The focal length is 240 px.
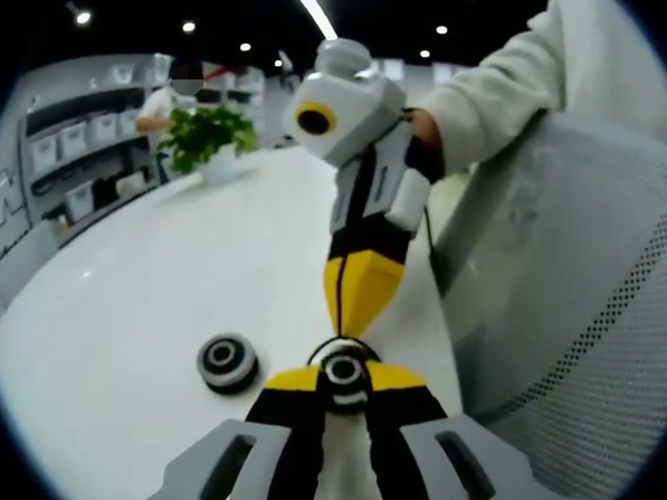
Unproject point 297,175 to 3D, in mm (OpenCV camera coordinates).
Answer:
(-110, -230, 700)

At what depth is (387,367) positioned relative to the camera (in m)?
0.10

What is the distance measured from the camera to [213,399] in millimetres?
119

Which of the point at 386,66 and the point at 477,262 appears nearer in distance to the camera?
the point at 477,262

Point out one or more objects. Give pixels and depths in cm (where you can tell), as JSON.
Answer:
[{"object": "potted plant", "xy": [206, 135], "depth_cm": 61.7}, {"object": "wheel", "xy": [345, 374], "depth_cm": 12.1}, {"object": "thin black rubber ring", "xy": [341, 341]}]

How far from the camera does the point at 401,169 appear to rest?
121mm

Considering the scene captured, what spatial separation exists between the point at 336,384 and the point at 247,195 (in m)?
0.52

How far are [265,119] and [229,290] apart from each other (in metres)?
5.22

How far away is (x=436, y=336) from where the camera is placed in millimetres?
158

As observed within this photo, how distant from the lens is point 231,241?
1.056 ft

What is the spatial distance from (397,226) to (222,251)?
0.26m

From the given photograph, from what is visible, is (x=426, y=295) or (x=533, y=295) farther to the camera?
(x=426, y=295)

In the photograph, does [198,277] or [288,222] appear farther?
[288,222]

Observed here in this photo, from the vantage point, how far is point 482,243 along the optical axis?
0.19 metres

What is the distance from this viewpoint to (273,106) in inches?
169.62

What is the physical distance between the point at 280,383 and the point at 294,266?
174 millimetres

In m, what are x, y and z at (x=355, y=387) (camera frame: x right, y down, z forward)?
(0.012, 0.074, 0.113)

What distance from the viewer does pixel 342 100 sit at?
12.6 cm
